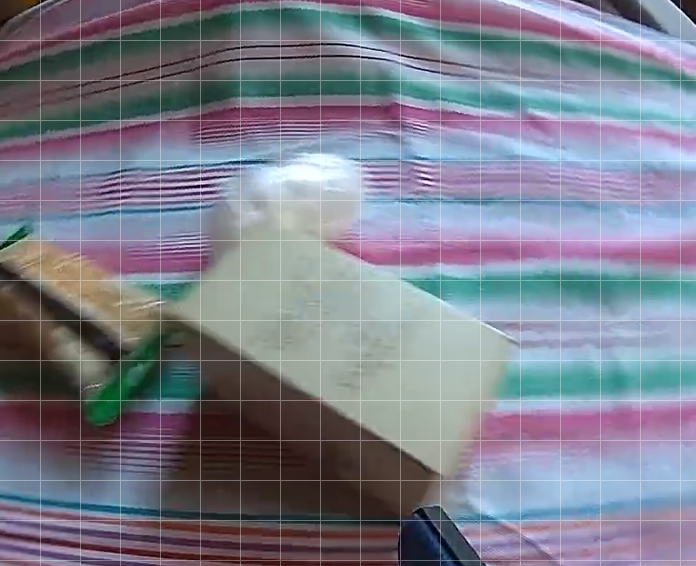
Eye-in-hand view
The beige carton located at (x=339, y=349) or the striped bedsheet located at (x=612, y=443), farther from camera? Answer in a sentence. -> Comparing the beige carton located at (x=339, y=349) with the striped bedsheet located at (x=612, y=443), the object at greater depth is the striped bedsheet.
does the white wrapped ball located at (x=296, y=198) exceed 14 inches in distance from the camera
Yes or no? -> no
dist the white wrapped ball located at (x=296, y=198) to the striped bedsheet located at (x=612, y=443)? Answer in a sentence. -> Measured in 3D, the distance from the white wrapped ball located at (x=296, y=198) to the striped bedsheet located at (x=612, y=443) is 6.4 inches.
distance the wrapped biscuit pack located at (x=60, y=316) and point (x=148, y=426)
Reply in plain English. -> Straight-line distance, the wrapped biscuit pack located at (x=60, y=316) to point (x=148, y=426): 2.2 inches.
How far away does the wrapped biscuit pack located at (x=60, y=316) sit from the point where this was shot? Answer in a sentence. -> Measured from the camera, the wrapped biscuit pack located at (x=60, y=316) is 8.2 inches away.
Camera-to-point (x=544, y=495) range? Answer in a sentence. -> The camera sees point (x=544, y=495) at a depth of 7.6 inches.
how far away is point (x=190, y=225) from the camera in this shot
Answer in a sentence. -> Measured from the camera, point (x=190, y=225) is 10.7 inches away.
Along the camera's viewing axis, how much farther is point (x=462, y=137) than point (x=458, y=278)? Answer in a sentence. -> The depth of point (x=462, y=137) exceeds that of point (x=458, y=278) by 2.4 inches.
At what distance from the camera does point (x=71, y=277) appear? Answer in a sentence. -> The range from the camera to point (x=71, y=277) is 8.7 inches.
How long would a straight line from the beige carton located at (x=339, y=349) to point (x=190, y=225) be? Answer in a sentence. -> The vector from the beige carton located at (x=339, y=349) to point (x=190, y=225) has a length of 5.2 inches.
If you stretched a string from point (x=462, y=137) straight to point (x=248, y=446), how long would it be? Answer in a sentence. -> Going straight from point (x=462, y=137) to point (x=248, y=446) covers 8.1 inches.
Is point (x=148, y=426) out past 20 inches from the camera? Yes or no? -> no
